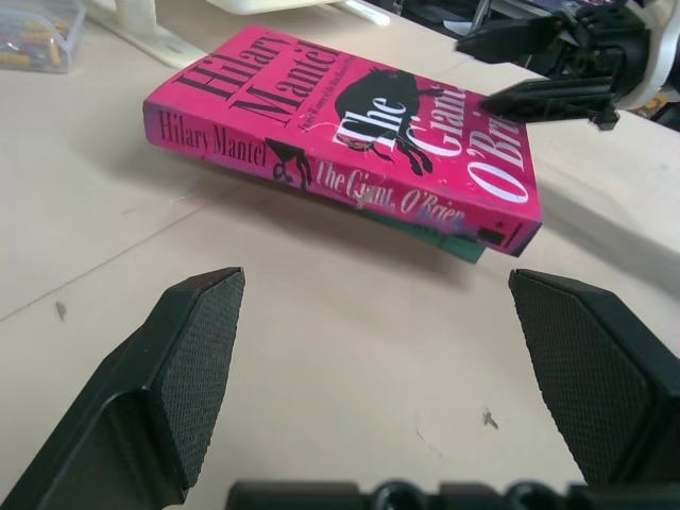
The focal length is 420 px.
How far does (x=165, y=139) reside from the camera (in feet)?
0.784

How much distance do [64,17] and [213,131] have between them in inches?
11.75

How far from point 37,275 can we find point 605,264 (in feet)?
1.174

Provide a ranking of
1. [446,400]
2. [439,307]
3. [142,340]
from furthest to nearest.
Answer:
[439,307], [446,400], [142,340]

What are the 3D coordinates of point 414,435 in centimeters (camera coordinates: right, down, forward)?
(3.3, 7.8, 18.3)

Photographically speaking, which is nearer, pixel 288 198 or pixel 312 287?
pixel 312 287

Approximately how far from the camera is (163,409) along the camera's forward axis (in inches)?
2.39

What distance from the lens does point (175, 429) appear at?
0.064 metres

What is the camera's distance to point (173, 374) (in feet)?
0.211

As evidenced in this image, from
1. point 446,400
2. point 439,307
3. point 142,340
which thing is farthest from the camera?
point 439,307

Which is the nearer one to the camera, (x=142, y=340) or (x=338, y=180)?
(x=142, y=340)

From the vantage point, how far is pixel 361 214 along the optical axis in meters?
0.285

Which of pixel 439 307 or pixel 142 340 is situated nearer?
pixel 142 340

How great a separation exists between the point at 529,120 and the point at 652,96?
7.1 cm

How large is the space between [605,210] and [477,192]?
0.209 meters

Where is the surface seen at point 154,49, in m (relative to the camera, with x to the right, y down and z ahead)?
(-0.170, -0.193, 0.381)

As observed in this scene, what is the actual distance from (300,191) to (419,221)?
9.6cm

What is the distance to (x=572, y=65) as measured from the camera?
0.900 ft

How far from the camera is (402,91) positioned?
29.4 centimetres

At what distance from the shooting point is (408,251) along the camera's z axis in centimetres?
26.9

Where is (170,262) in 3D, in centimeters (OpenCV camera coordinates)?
(-9.1, 0.2, 22.5)

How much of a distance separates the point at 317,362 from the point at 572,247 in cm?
22.3

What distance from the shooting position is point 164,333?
6.8cm
